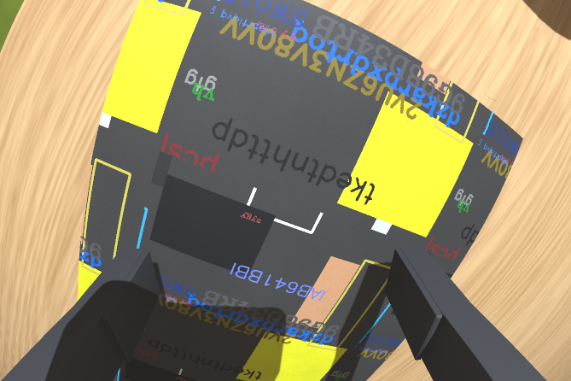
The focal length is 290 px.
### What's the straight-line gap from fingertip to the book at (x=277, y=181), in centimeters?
About 2.9 cm

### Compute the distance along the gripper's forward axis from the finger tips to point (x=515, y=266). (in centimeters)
About 2.2 cm

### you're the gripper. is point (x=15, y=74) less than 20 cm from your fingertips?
Yes

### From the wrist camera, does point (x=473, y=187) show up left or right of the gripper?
Right

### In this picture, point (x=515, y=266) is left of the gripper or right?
Right

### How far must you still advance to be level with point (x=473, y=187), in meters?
About 0.014 m

